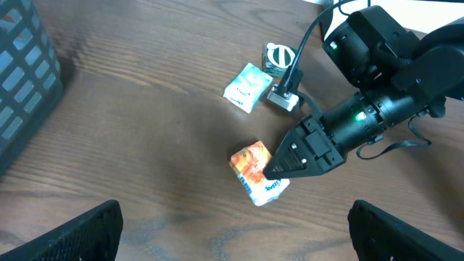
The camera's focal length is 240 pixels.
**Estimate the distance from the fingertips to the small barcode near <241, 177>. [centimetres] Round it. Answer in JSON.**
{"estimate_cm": 23}

